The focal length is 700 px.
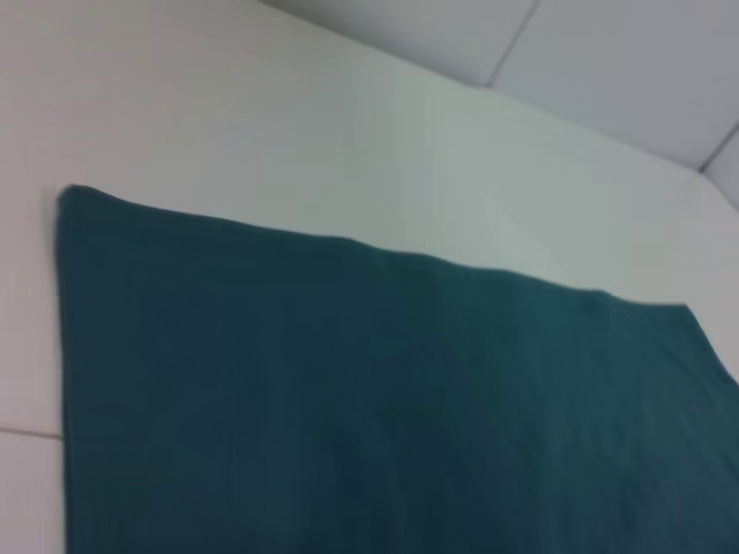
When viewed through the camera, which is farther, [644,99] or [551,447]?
[644,99]

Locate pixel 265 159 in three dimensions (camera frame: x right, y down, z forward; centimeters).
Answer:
(-7.0, -8.9, 50.9)

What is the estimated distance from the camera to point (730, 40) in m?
0.858

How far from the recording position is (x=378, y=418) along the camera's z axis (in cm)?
36.6

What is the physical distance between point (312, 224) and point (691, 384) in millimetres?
312

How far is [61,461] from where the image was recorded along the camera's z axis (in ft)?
0.907

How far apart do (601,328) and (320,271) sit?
0.774 feet

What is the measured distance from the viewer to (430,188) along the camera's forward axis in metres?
0.591

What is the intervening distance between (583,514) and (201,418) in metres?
0.212

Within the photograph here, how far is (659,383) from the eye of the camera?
1.703 ft

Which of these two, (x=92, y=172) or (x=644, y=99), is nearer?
(x=92, y=172)

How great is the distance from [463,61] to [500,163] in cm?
18.6

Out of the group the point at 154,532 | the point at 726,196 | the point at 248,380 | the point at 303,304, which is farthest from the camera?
the point at 726,196

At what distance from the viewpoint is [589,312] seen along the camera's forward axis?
1.797 ft

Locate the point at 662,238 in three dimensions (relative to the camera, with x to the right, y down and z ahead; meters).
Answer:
(0.314, -0.046, 0.743)

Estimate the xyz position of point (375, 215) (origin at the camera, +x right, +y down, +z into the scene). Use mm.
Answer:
(10, -50, 520)

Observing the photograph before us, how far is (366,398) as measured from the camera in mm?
373

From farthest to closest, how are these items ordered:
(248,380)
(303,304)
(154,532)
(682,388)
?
(682,388) > (303,304) > (248,380) > (154,532)

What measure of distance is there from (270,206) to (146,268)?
119mm

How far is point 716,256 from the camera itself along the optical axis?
0.777 m

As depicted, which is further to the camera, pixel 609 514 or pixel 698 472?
pixel 698 472

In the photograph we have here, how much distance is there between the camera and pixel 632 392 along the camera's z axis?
49.4 centimetres
